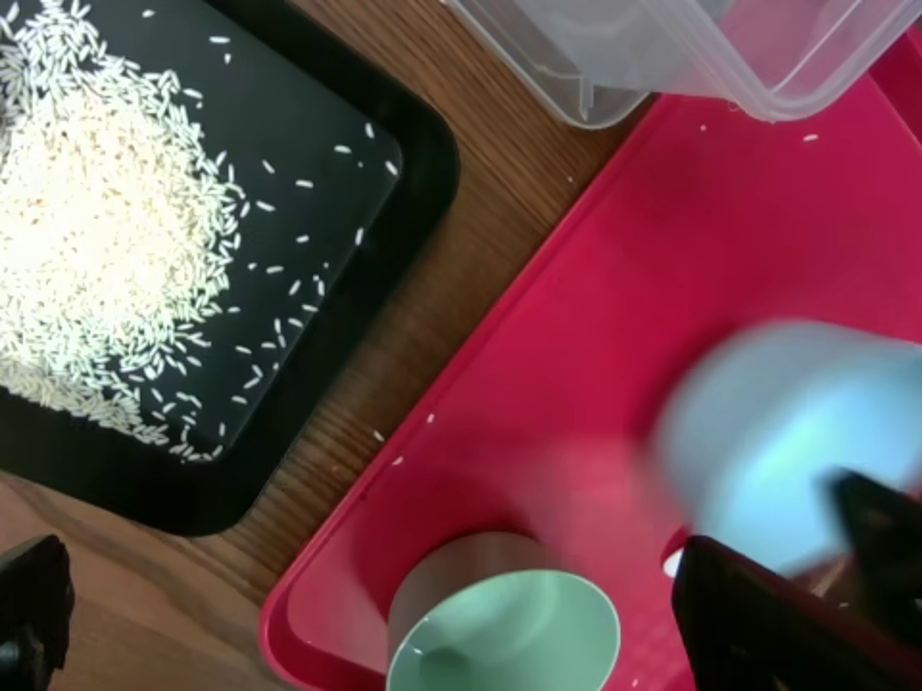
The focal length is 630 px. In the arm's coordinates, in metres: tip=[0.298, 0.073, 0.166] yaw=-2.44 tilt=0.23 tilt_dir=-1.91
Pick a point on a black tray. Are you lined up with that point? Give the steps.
Black tray: pixel (296, 95)
Where the gripper would land: (292, 288)
Error right in the image ≈ 0.004 m
Error up in the image ≈ 0.075 m
Image right, in the arm's axes = (cos(yaw), sin(yaw)) = (cos(-2.44), sin(-2.44)) = (-0.764, -0.645)
Image up, in the arm's axes = (-sin(yaw), cos(yaw)) = (0.645, -0.764)
Move = error right × image right + error up × image up = 0.004 × (-0.764, -0.645) + 0.075 × (0.645, -0.764) = (0.045, -0.060) m
Goal = tip + move = (0.298, 0.073) + (0.045, -0.060) = (0.343, 0.013) m
Distance to move = √(0.045² + (-0.060)²) = 0.075 m
Lined up (within 0.02 m)? 0.075 ≥ 0.02, so no
